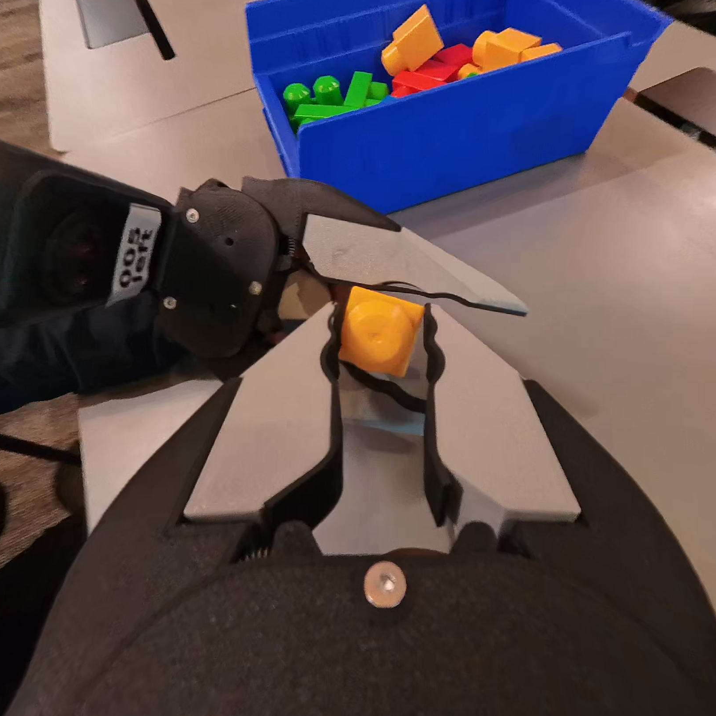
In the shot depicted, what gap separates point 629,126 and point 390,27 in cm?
26.6

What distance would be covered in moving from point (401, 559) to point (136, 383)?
280 mm

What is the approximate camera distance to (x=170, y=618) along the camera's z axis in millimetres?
50

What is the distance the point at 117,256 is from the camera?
0.423 ft

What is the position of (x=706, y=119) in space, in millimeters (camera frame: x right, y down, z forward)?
(350, -240, 318)

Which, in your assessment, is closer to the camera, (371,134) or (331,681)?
(331,681)

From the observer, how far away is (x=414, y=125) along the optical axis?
241mm

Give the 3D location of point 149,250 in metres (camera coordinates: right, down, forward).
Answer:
(-0.086, -0.046, 0.154)

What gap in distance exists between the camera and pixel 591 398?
222 millimetres

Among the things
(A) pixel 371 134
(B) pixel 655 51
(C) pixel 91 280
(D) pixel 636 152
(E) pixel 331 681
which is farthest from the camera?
(B) pixel 655 51

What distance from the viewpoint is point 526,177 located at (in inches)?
12.48

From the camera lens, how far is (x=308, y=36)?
1.120ft

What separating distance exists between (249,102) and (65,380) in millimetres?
377

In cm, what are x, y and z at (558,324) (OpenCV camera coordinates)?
(14.7, -2.5, 24.7)

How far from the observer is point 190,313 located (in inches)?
6.52

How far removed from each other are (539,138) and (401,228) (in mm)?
242

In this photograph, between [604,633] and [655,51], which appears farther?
[655,51]

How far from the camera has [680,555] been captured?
0.180 ft

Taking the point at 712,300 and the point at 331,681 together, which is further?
the point at 712,300

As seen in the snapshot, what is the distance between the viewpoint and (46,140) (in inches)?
74.71

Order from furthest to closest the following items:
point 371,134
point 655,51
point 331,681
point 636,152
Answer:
1. point 655,51
2. point 636,152
3. point 371,134
4. point 331,681

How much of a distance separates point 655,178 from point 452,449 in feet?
1.247

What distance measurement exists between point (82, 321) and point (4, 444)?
0.827 meters
